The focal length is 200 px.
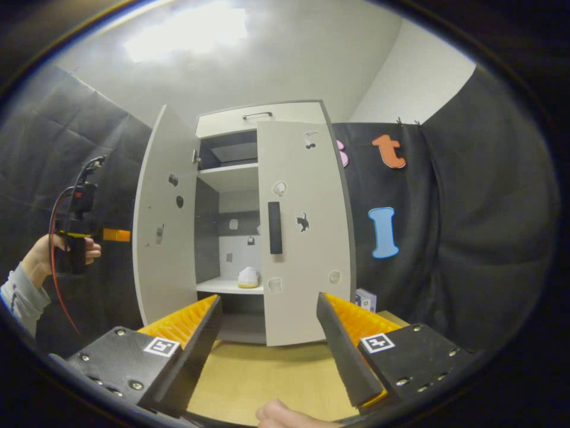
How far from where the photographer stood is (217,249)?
2.678 ft

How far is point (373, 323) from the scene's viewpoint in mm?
92

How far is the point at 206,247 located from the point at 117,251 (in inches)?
19.10

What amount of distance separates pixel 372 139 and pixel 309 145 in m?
0.761

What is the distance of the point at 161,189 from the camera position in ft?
1.372

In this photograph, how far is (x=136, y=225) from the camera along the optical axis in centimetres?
31.8

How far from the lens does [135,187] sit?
0.794m

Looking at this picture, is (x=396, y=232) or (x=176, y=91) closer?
(x=396, y=232)

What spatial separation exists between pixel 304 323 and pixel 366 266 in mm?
661

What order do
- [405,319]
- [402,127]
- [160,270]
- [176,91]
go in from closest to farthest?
[160,270] → [405,319] → [402,127] → [176,91]

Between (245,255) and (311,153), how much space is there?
581 millimetres

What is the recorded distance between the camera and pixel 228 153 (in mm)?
822

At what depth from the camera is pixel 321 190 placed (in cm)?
55.6

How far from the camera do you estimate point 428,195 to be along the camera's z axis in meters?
0.926

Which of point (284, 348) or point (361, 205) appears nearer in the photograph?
point (284, 348)

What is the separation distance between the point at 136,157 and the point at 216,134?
59.2 centimetres

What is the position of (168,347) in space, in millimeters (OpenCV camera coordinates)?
(-53, 72, 55)

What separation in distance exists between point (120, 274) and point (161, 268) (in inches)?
21.54

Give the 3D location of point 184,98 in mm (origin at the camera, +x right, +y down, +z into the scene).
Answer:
(-1096, -1510, 1558)

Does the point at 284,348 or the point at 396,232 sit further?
the point at 396,232

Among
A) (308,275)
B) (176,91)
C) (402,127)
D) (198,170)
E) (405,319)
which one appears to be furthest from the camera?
(176,91)

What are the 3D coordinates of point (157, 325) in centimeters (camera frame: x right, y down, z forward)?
(-7.6, 7.8, 7.7)

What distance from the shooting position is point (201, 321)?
9.6 cm
